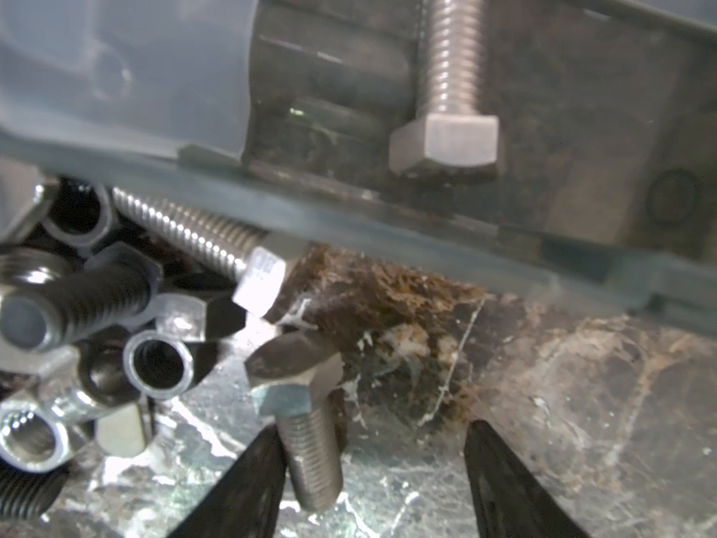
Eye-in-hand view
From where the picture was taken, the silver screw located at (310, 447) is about 8.6 cm away.
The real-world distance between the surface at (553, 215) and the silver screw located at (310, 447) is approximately 9.3 cm.
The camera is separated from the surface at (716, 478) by 9.9 cm.
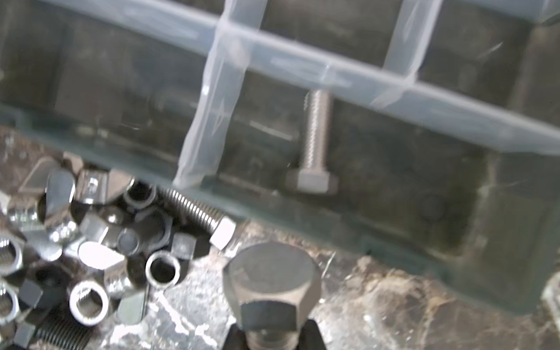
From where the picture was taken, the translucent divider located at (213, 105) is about 12.9 cm away.
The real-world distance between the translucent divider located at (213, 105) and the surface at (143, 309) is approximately 12.4 cm.
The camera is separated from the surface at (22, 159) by 18.3 cm.
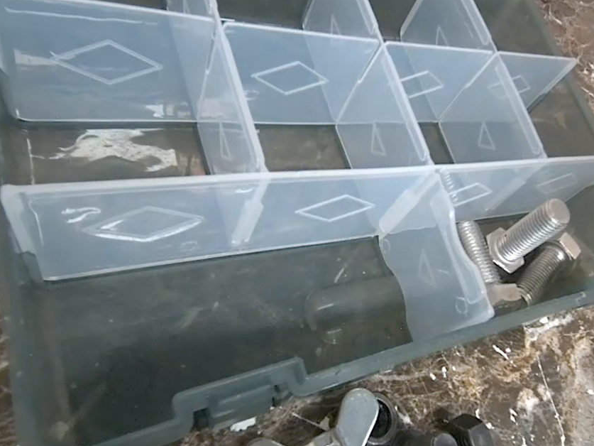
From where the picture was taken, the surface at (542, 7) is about 41.9 cm away.
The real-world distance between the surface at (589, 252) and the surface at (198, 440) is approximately 25.0 cm.
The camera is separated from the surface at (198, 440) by 17.5 cm.
